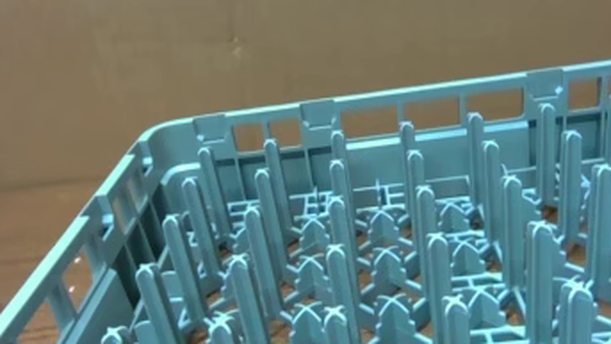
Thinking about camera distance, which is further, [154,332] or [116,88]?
[116,88]

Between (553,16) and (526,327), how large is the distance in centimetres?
34.1

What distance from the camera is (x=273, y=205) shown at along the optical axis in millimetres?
449

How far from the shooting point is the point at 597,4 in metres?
0.542

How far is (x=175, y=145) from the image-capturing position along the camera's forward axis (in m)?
0.496

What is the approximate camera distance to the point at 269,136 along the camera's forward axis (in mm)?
493

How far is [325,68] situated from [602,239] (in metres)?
0.327

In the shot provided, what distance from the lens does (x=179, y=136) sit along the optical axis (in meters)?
0.497

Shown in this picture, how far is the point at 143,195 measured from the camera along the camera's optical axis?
45.1 centimetres

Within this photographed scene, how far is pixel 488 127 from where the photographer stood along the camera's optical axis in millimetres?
483

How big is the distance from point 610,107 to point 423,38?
191mm

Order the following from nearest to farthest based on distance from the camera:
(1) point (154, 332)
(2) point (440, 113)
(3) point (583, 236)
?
(1) point (154, 332), (3) point (583, 236), (2) point (440, 113)

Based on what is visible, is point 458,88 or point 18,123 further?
point 18,123

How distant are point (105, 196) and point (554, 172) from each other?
1.138ft

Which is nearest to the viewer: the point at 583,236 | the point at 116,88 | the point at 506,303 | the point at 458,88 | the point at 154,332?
the point at 154,332

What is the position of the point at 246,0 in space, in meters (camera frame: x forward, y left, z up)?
(0.574, 0.058, 0.171)

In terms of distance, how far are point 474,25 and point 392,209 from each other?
213 millimetres

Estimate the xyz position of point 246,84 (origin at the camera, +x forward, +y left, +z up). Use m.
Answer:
(0.613, 0.062, 0.093)

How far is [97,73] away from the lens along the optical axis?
626 millimetres

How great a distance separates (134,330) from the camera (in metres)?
0.374

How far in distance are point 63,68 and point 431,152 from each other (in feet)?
1.337

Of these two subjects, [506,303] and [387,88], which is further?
[387,88]

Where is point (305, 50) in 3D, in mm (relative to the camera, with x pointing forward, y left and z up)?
(590, 0, 124)
